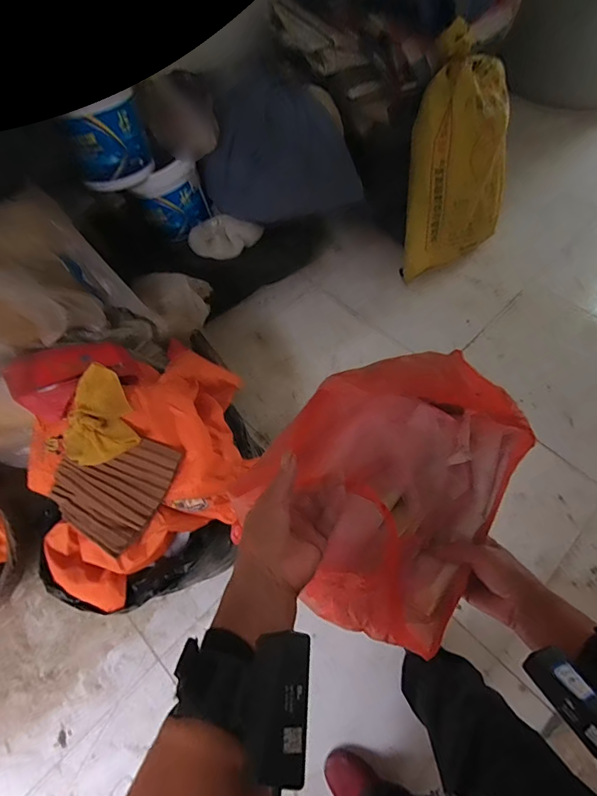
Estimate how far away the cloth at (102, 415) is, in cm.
89.5
